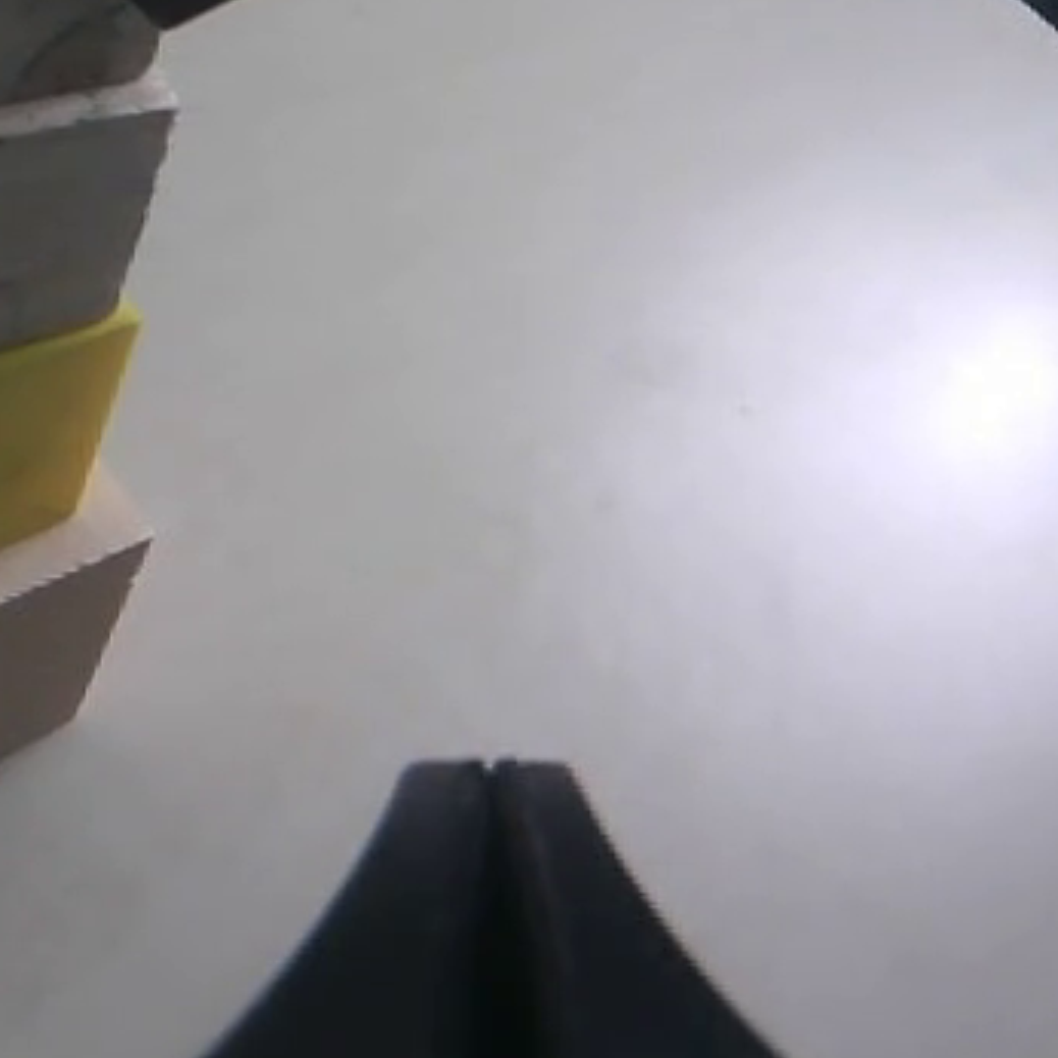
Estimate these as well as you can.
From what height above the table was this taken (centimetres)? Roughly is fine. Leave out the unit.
34
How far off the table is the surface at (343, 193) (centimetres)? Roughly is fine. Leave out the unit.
0
